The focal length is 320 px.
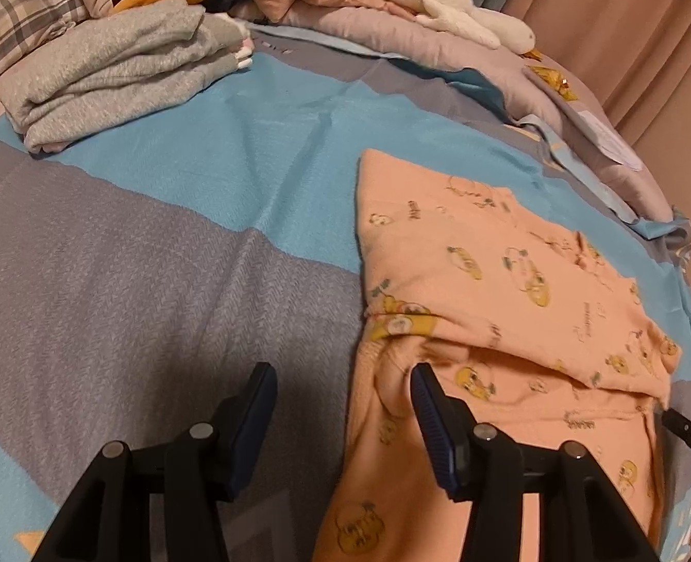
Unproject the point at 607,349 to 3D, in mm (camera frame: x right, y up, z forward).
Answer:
(217, -55, 191)

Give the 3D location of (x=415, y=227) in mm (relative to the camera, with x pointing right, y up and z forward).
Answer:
(38, 29, 170)

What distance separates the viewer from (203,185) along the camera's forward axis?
0.17 meters

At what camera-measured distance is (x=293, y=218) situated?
171 mm

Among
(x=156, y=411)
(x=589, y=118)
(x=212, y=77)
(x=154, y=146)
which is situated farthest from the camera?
(x=589, y=118)

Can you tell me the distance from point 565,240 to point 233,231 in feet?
0.94

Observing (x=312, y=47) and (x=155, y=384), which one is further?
(x=312, y=47)

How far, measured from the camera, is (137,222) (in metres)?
0.14

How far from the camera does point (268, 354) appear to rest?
0.13 meters

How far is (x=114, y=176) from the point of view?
156 mm

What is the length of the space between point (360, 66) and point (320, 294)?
0.33 m

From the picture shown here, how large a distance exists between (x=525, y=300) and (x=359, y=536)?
16.8 centimetres

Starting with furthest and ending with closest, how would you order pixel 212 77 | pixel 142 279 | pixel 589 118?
pixel 589 118
pixel 212 77
pixel 142 279

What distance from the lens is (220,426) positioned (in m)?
0.07

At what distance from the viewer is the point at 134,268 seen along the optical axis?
0.428ft

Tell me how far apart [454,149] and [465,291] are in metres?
0.19

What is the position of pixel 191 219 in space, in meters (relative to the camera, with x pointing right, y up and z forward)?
(-0.082, 0.033, 0.154)

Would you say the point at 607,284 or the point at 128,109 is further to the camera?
the point at 607,284

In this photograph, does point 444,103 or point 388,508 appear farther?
point 444,103

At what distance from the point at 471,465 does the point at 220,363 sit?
102 millimetres

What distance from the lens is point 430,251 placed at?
0.509ft

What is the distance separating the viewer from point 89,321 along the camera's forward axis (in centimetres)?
11.0

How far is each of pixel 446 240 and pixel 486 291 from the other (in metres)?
0.04
